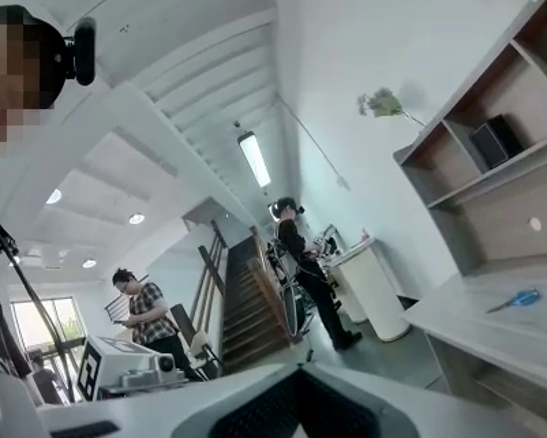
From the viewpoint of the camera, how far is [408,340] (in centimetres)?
101.4

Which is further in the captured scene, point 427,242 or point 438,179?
point 427,242

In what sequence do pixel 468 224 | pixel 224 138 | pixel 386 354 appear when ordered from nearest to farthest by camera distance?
pixel 468 224
pixel 386 354
pixel 224 138

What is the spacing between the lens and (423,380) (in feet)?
2.031

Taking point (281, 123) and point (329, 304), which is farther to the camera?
point (281, 123)

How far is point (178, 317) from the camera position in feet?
8.155

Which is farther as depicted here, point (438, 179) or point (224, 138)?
point (224, 138)

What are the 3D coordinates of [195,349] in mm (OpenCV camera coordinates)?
(-1014, 1560, 2164)

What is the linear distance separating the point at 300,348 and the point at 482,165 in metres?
2.340

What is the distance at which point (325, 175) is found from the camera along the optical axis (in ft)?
7.040

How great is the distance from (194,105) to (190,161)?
23.57 inches

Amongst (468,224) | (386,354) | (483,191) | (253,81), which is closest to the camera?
(483,191)

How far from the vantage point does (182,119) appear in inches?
74.68

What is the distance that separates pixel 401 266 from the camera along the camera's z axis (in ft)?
4.559

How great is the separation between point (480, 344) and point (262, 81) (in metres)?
2.400

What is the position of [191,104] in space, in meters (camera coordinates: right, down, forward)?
(-0.752, -1.063, 1.812)

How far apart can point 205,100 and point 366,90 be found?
1.488 m

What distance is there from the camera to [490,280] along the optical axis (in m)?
0.434

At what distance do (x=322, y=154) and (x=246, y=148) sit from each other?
2.572 ft

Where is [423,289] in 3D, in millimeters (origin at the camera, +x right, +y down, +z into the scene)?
(1067, 468, 1171)

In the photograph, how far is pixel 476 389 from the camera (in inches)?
16.39

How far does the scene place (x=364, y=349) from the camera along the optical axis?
1250 millimetres

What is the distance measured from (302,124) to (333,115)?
71.7 cm
